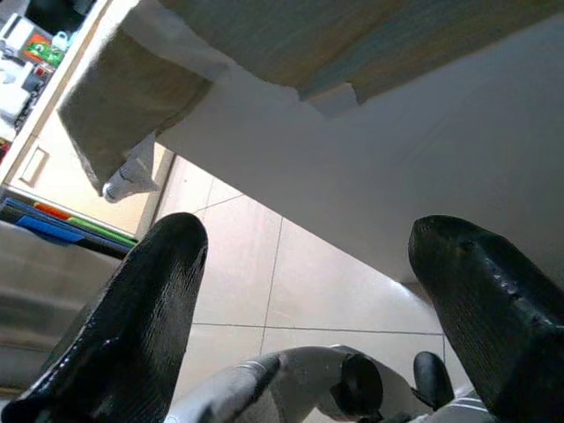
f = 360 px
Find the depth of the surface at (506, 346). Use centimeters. ~6.4 cm.
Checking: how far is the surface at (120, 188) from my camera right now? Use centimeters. ~49.3 cm.
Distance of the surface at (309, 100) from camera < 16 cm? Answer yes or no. No.
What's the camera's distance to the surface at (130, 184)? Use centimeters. ~49.4 cm.
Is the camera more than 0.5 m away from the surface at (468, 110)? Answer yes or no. No.
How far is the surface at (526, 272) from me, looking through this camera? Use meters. ~0.067 m.
